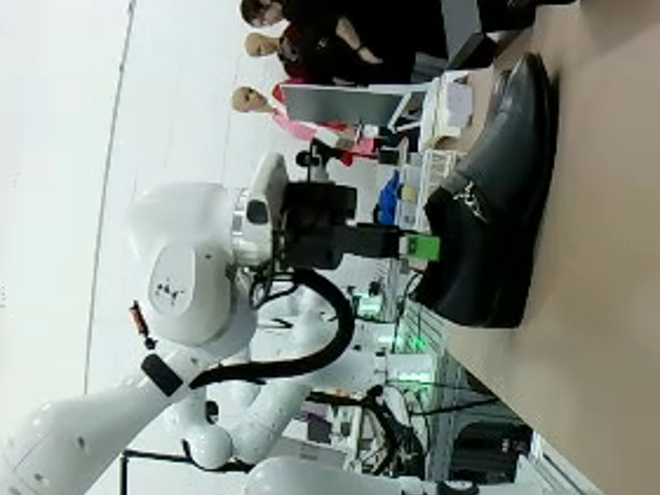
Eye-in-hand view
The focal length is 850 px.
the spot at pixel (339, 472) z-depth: 102.7 cm
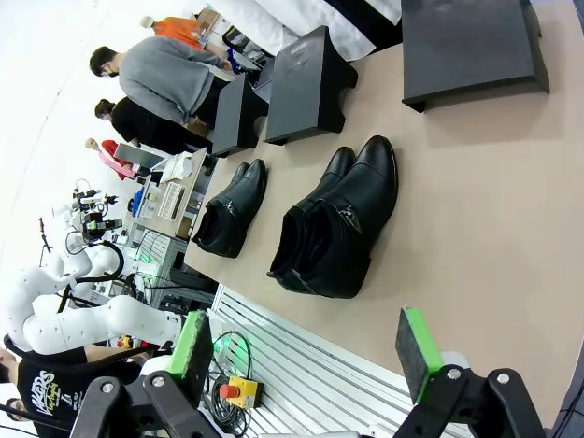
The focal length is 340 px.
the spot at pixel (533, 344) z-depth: 27.0 cm
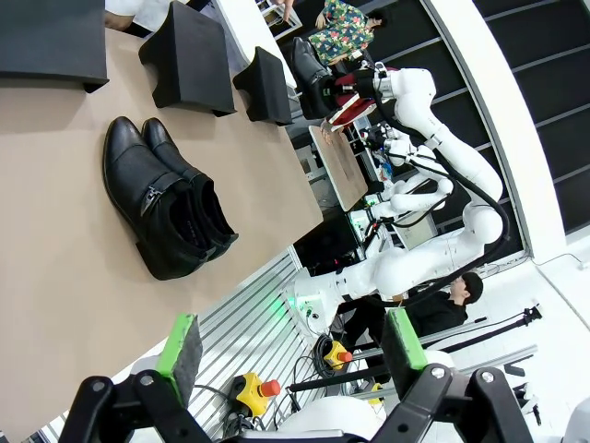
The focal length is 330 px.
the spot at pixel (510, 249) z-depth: 419.8 cm
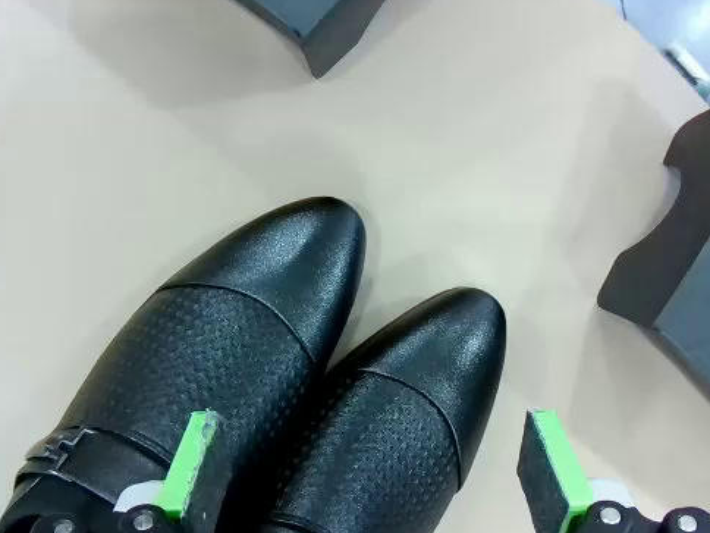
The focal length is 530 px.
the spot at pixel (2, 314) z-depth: 23.2 cm
